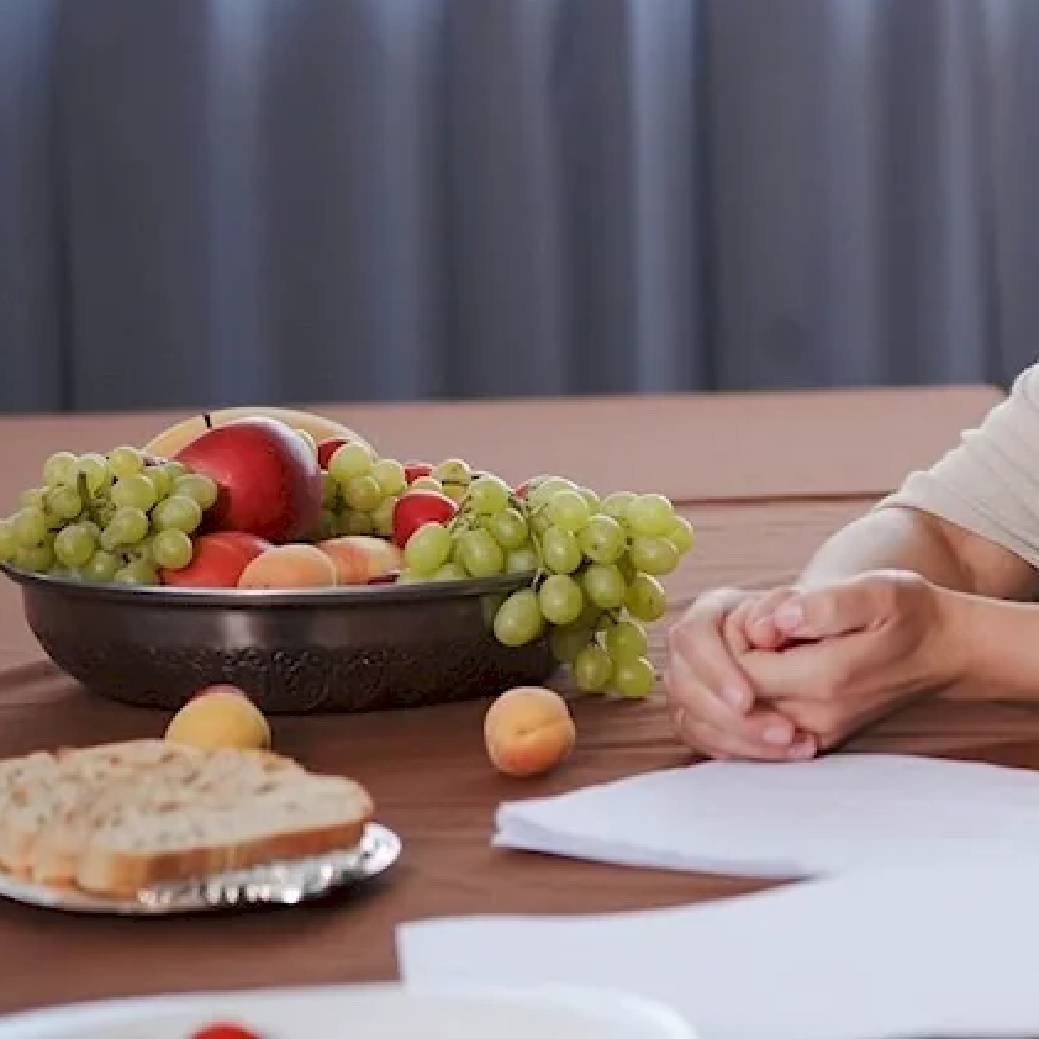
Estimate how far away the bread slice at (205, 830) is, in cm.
230.0
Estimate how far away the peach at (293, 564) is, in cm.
258.4
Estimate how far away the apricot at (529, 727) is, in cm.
249.9
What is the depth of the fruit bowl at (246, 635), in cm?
257.9
